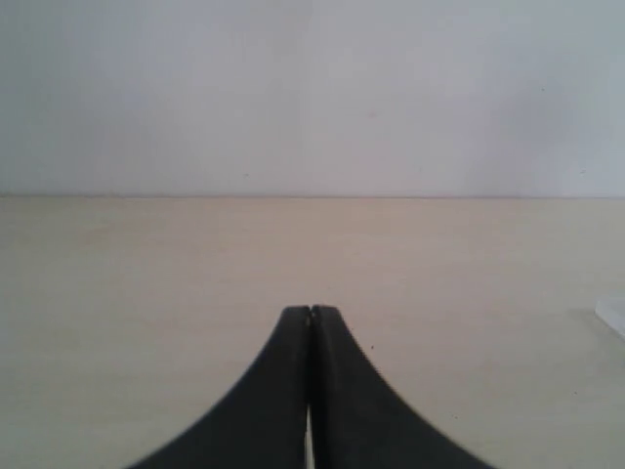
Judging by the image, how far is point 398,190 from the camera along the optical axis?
705mm

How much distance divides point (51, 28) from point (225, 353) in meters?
0.43

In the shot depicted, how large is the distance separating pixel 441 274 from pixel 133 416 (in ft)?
1.09

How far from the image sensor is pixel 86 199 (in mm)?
660

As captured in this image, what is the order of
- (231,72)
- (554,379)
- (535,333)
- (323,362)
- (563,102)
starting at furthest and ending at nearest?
(563,102) → (231,72) → (535,333) → (554,379) → (323,362)

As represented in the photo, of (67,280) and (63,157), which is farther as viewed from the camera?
(63,157)

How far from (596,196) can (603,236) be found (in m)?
0.15

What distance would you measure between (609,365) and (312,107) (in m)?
0.43

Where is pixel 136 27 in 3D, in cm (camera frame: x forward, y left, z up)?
(56.7, 20.4, 21.6)

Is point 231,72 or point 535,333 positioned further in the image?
point 231,72

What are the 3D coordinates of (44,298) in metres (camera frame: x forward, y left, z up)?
(0.457, 0.251, -0.081)

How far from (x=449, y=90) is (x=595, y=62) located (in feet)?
0.65

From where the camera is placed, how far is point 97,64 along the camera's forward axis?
0.58 metres

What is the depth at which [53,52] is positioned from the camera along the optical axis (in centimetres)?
57.2

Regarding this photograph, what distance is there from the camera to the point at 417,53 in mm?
615

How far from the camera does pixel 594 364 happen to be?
40.7 cm

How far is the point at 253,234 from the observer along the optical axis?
23.13 inches

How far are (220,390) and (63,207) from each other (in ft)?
1.31

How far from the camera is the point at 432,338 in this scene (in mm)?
427

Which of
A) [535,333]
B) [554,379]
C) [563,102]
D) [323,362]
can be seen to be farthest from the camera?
[563,102]

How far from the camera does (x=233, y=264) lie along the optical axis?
0.52 meters

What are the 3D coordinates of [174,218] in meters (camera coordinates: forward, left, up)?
(0.620, 0.176, -0.007)

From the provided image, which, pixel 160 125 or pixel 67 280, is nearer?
pixel 67 280
